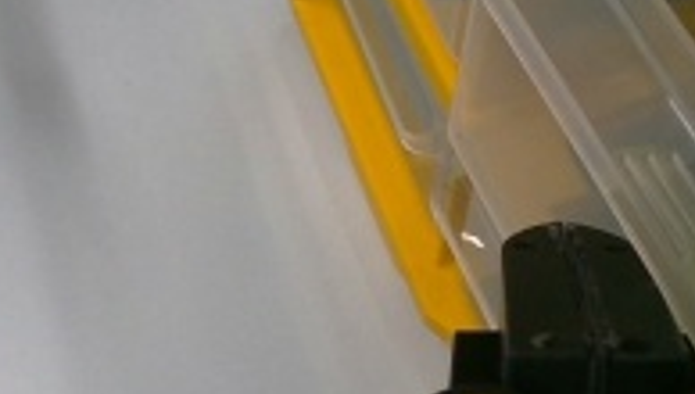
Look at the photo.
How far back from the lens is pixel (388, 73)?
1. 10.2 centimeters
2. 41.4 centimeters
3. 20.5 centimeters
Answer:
3.
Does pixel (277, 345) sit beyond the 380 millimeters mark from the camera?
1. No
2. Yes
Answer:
1.
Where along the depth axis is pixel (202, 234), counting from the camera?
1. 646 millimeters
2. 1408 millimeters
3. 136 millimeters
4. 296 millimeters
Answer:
4.
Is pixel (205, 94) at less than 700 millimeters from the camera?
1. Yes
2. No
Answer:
1.
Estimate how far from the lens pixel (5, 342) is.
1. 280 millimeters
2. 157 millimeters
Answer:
1.
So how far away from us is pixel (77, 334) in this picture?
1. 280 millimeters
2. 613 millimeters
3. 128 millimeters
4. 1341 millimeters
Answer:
1.
